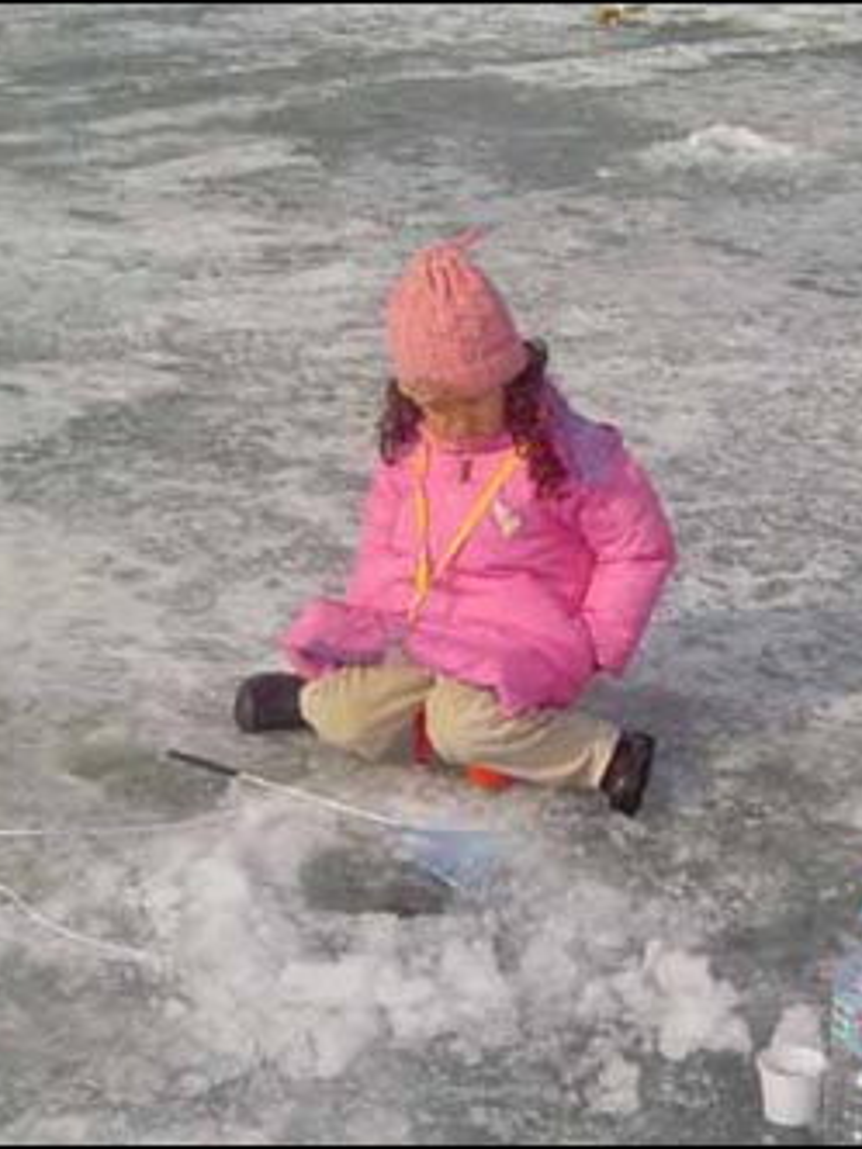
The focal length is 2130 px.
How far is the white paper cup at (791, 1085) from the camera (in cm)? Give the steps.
Edge pixels: (791, 1043), (791, 1128)
Physical size ≈ 12.1 cm
Size in pixels = 1128 - 1043 = 85 px
Distance = focal length * physical size / size in pixels = 2130 * 12.1 / 85 = 303.2 cm
